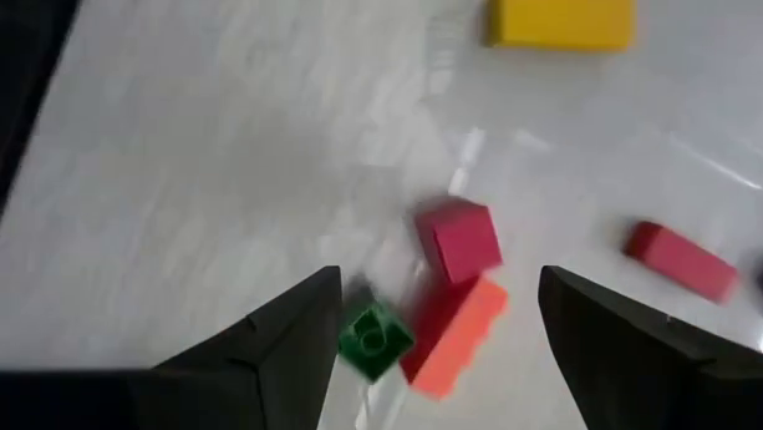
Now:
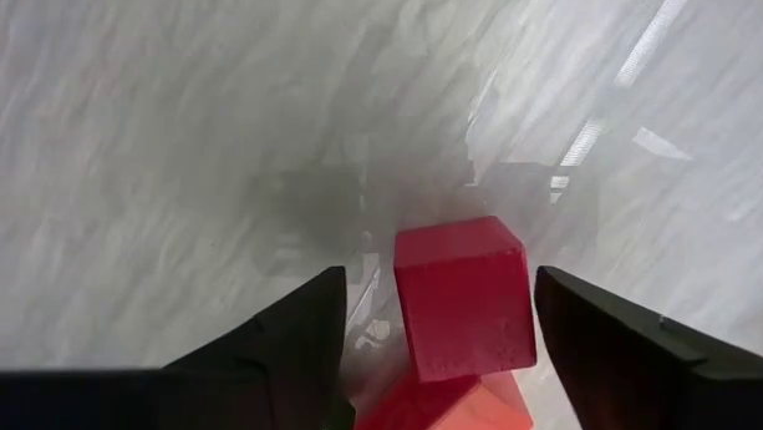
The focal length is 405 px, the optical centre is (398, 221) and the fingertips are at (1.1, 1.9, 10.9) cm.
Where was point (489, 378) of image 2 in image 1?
[484, 274]
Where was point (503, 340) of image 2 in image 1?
[488, 256]
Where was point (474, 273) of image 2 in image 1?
[471, 228]
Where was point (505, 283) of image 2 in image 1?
[486, 233]
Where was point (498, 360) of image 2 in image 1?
[487, 266]
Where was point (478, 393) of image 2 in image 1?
[480, 283]
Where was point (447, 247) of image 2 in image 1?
[456, 219]
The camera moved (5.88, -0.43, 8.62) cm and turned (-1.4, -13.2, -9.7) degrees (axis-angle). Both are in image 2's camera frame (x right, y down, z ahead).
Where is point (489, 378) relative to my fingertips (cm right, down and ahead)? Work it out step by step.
In image 1: (484, 274)
Lens distortion: small
Without the rotation = (484, 274) rotated by (1.4, 13.2, 9.7) degrees = (577, 291)
Parallax in x = 577 - 489 = 88 px
Pixels from centre = 577 - 398 = 179 px
Depth = (focal length · move right - pixels from centre · move ahead) / parallax = (405 · 5.88 - 179 · 8.62) / 88 = (2381.4 - 1542.98) / 88 = 838.42 / 88 = 9.5 cm
Right of the camera = (x - centre x) · depth / focal length = (489 - 398) · 9.5 / 405 = 2.1 cm
Down from the camera = (y - centre y) · depth / focal length = (378 - 221) · 9.5 / 405 = 3.7 cm
From the fingertips = (right, down, depth) - fingertips = (2.1, 3.7, 9.5) - (1.1, 1.9, 10.9) = (1.0, 1.8, -1.4) cm
Would the fingertips close on that exact spot? maybe
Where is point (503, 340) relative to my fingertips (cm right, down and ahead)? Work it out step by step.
In image 1: (488, 256)
Lens distortion: small
Without the rotation = (488, 256) rotated by (1.4, 13.2, 9.7) degrees = (585, 273)
Parallax in x = 585 - 503 = 82 px
Pixels from centre = 585 - 398 = 187 px
Depth = (focal length · move right - pixels from centre · move ahead) / parallax = (405 · 5.88 - 187 · 8.62) / 82 = (2381.4 - 1611.94) / 82 = 769.46 / 82 = 9.4 cm
Right of the camera = (x - centre x) · depth / focal length = (503 - 398) · 9.4 / 405 = 2.4 cm
Down from the camera = (y - centre y) · depth / focal length = (340 - 221) · 9.4 / 405 = 2.8 cm
From the fingertips = (right, down, depth) - fingertips = (2.4, 2.8, 9.4) - (1.1, 1.9, 10.9) = (1.3, 0.9, -1.5) cm
Would the fingertips close on that exact spot? yes
